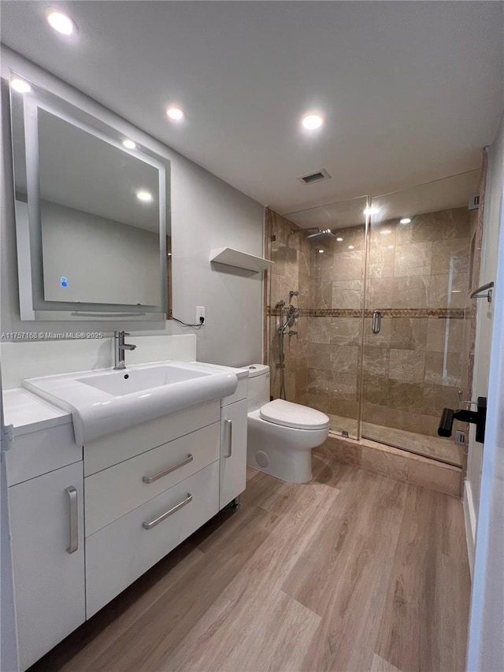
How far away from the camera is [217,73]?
1157mm

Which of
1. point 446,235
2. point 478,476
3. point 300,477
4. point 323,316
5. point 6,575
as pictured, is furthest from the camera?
point 323,316

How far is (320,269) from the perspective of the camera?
9.61ft

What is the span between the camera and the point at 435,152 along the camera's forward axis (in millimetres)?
1663

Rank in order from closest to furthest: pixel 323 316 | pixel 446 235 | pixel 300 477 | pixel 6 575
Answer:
pixel 6 575
pixel 300 477
pixel 446 235
pixel 323 316

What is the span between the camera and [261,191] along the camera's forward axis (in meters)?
2.20

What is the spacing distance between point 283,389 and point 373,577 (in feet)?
5.14

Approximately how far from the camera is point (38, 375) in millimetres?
1161

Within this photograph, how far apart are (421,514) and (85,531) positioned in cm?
176

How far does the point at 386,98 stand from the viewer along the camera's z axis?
1.26 metres

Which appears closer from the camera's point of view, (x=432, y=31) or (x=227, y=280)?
(x=432, y=31)

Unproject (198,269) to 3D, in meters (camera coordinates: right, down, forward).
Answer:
(-0.36, -0.45, 1.86)

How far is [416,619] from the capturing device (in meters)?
1.07

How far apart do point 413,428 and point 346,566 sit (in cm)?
155

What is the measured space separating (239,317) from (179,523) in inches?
56.2

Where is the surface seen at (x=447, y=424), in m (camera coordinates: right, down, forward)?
(0.52, 0.23, 0.74)

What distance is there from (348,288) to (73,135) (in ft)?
7.85

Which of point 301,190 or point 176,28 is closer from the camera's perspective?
point 176,28

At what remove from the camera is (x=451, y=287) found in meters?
2.30

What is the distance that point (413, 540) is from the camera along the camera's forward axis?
145 centimetres

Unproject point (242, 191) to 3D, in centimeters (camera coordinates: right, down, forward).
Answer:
(-7, -114, 220)

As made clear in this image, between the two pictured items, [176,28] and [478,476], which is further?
[478,476]

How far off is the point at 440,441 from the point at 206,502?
6.08 feet
